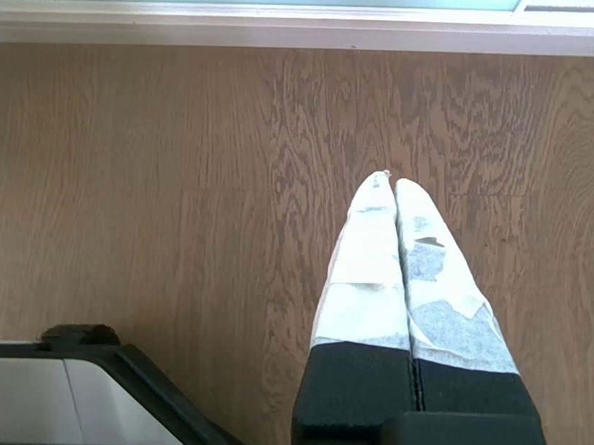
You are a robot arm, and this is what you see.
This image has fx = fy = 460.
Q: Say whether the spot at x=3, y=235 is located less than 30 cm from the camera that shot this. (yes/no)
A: no
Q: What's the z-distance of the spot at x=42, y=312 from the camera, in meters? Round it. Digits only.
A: 0.68
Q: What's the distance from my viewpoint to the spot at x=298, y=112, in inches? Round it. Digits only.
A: 27
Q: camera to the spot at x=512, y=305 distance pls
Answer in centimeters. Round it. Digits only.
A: 61
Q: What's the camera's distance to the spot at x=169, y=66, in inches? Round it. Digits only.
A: 28
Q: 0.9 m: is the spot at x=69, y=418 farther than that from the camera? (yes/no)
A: no
